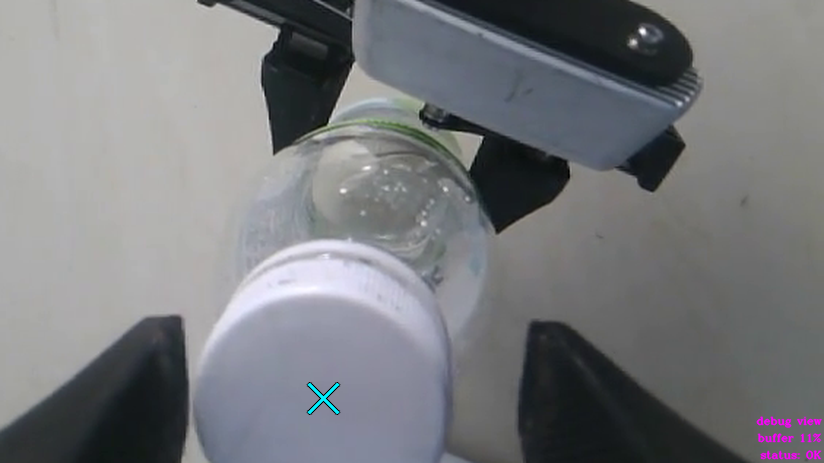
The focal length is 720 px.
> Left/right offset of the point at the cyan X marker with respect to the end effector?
left 0.6 centimeters
